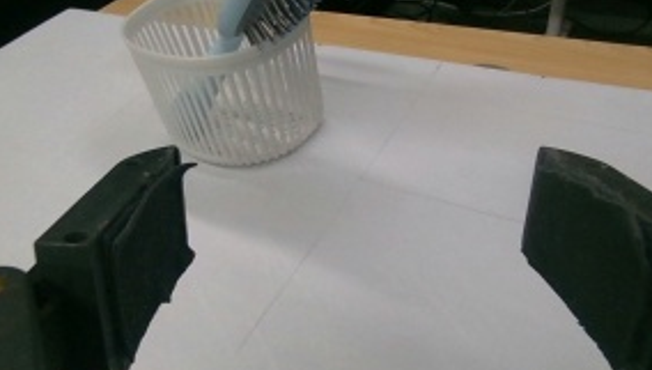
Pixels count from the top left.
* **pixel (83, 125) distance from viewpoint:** 427 mm
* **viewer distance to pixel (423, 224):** 293 mm
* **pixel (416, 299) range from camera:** 258 mm
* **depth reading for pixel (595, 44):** 436 mm
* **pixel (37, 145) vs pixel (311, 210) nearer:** Pixel (311, 210)
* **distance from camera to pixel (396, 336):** 245 mm
